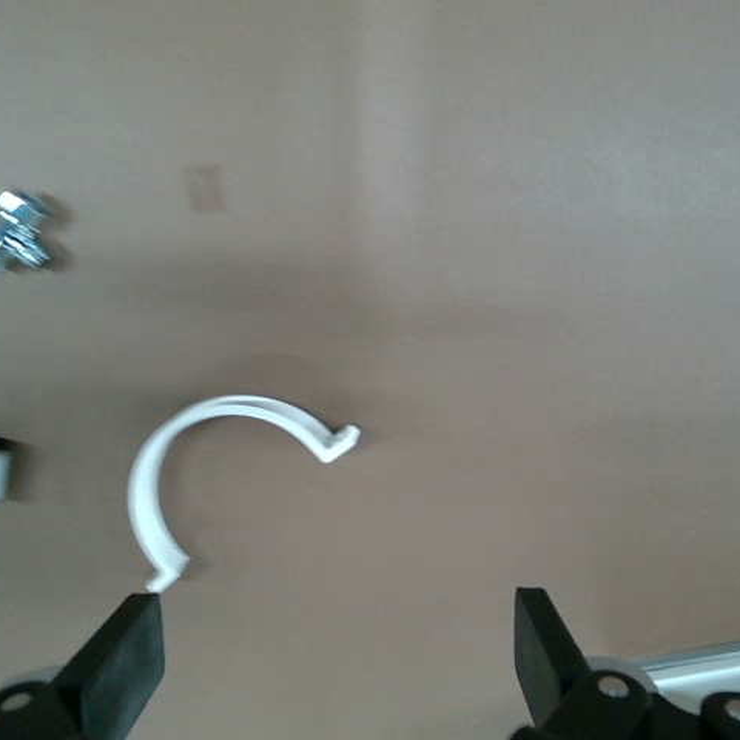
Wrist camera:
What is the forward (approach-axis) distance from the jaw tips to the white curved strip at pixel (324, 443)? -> 25.4 cm.
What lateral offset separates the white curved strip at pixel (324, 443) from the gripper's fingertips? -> Left by 2.8 cm.
